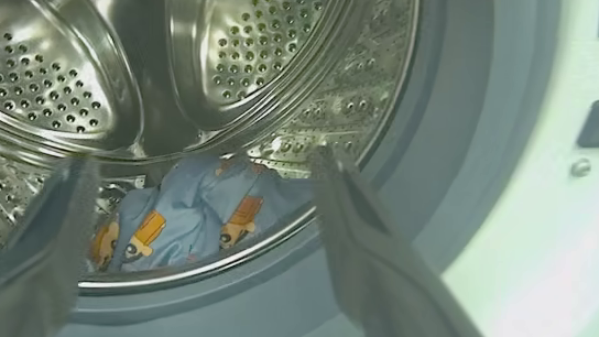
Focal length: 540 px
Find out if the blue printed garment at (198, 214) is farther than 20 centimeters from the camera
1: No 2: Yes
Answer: 2
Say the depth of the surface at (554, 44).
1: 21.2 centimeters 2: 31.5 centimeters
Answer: 1
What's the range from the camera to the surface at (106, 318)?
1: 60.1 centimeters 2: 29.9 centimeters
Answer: 2
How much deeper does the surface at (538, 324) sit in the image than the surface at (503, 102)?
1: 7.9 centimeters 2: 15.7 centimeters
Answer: 1
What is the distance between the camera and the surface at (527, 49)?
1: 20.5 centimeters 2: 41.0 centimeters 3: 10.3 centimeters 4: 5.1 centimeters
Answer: 1
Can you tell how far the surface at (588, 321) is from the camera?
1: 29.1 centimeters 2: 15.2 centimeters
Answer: 1
